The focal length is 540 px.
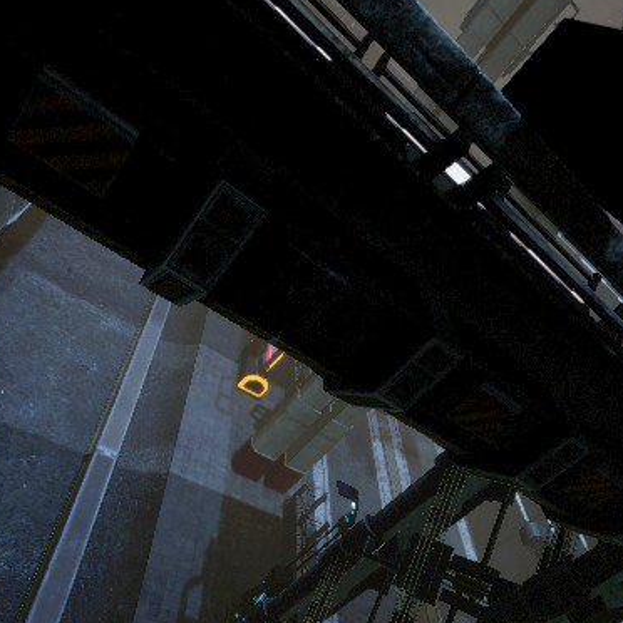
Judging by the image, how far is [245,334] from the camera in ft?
79.9

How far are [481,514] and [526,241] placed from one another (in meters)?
24.5

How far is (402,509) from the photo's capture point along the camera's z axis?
326 inches

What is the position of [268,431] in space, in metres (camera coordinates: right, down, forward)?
(-1.26, 3.82, 16.68)

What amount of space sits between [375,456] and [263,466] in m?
7.88

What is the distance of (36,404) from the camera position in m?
16.4

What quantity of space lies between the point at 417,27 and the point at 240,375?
20.3 m

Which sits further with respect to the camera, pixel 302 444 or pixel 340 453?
pixel 340 453

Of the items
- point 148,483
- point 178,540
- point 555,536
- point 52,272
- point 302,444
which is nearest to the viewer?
point 555,536

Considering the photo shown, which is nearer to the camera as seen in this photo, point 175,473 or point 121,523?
point 121,523

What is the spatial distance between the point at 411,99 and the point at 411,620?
21.5 ft

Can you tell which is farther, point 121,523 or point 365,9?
point 121,523

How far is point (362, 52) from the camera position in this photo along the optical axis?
539cm

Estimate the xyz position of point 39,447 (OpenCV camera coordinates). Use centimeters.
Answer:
(-731, 385, 1534)

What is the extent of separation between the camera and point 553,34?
5.34ft

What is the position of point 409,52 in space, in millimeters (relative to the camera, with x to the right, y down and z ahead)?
(259, -642, 1435)

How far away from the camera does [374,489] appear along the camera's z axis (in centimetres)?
2150

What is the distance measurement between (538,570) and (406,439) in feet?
70.3

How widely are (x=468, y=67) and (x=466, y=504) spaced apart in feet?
26.6

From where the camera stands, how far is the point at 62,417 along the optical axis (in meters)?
16.6

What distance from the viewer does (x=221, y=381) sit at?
20742mm

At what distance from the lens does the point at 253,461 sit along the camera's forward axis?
17.1m

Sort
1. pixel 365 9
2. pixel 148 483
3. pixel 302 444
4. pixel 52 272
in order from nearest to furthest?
pixel 365 9 → pixel 148 483 → pixel 302 444 → pixel 52 272
